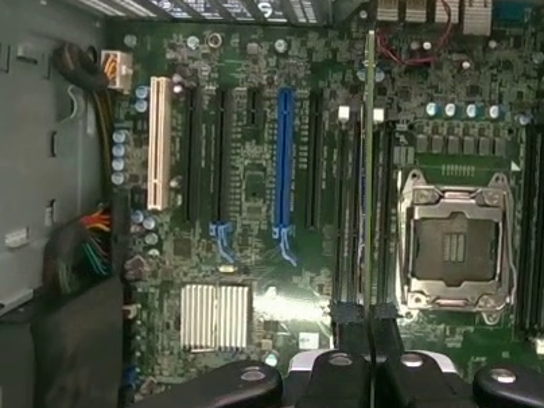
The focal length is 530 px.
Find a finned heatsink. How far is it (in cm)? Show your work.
Pixel: (216, 315)
Opposite edges: (181, 317), (251, 317)
Span in pixels = 251 − 181 = 70 px
Physical span ≈ 4.7 cm
Distance = focal length × physical span / span in pixels = 530 × 4.7 / 70 = 35.6 cm
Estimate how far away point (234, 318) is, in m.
0.35
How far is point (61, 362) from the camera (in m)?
0.26
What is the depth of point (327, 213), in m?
0.35
